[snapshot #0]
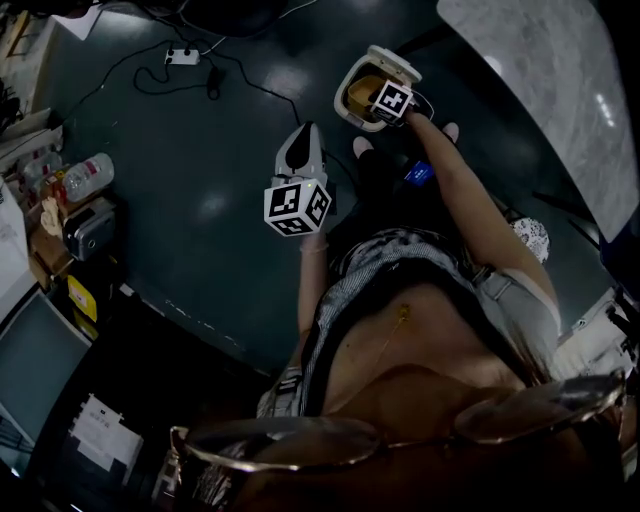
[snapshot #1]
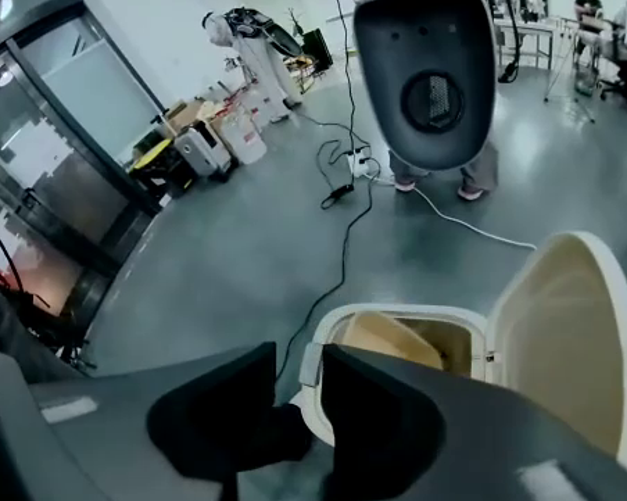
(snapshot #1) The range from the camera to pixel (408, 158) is 497mm.
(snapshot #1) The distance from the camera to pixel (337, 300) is 779mm.
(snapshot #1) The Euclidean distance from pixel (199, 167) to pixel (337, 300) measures 1700mm.
